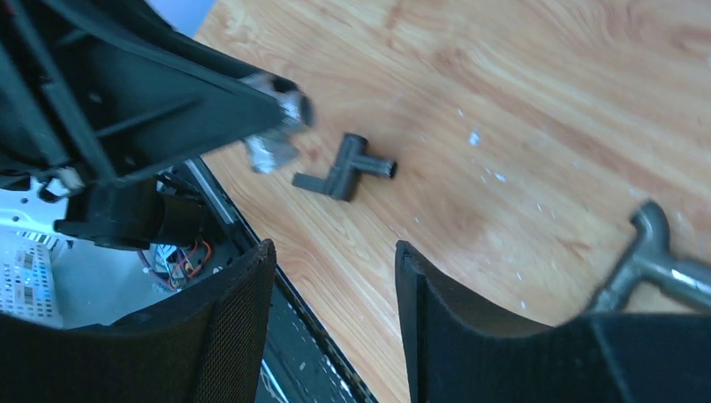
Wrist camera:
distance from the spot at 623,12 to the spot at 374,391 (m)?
0.362 m
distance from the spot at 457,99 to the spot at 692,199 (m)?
0.183 m
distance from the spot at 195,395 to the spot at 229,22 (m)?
0.587 m
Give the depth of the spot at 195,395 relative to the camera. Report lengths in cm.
6.9 cm
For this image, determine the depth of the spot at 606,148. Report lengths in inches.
10.8 in
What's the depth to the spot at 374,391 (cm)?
33.0 cm
